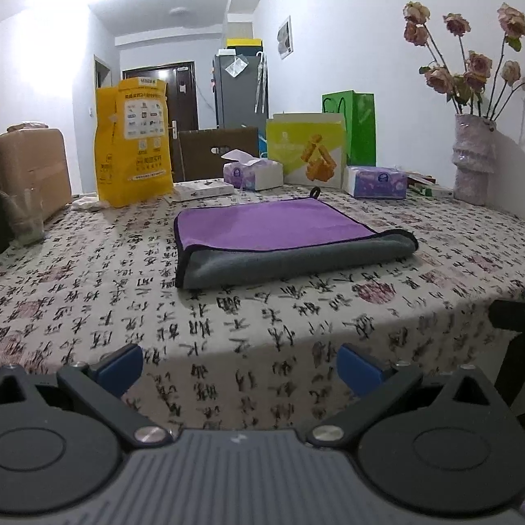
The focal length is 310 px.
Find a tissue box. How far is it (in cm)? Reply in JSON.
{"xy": [250, 173], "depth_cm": 71.9}
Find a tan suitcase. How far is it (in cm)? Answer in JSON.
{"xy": [30, 156], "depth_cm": 53.0}
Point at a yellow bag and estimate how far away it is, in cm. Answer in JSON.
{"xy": [132, 144], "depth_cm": 63.4}
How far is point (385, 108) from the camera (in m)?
1.113
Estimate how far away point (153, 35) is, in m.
3.528
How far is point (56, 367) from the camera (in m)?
0.210
